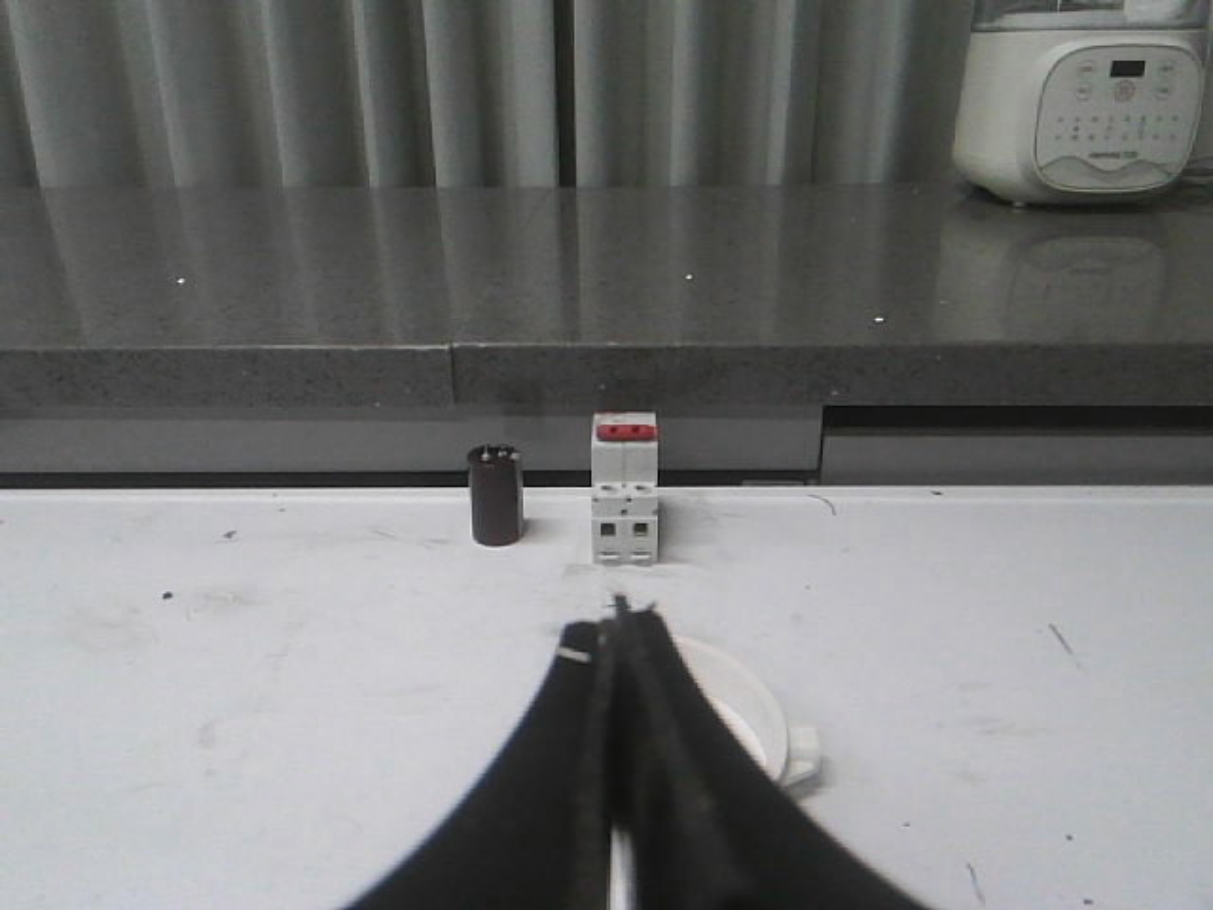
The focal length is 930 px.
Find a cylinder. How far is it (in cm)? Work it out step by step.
Position in the image: (495, 493)
Opposite edges: (493, 444), (500, 546)
Span in pixels = √((500 - 493)² + (546 - 444)²) = 102 px
True span ≈ 5.8 cm
Depth = focal length · true span / span in pixels = 930 · 5.8 / 102 = 52.9 cm
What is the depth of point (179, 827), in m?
0.346
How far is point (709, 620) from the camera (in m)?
0.461
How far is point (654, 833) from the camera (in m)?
0.071
